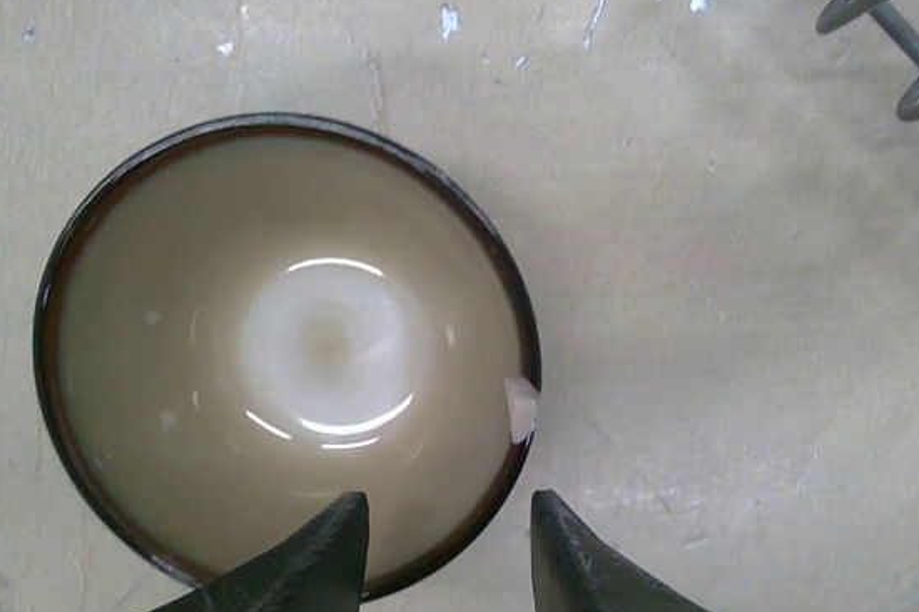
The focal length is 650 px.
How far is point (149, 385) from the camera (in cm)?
16.4
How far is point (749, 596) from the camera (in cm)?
22.3
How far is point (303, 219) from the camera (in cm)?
17.1
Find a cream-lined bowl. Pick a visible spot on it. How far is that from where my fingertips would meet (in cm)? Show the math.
Where the fingertips would meet: pixel (448, 506), depth: about 14.8 cm
Cream-lined bowl: pixel (284, 323), depth: about 19.9 cm
Ahead = object depth - fingertip depth = 19.9 - 14.8 = 5.1 cm
Right of the fingertips: about -5.3 cm
Down from the fingertips: about -4.7 cm
Distance = sqrt(ahead^2 + right^2 + down^2) = sqrt(5.1^2 + (-5.3)^2 + (-4.7)^2) = 8.7 cm
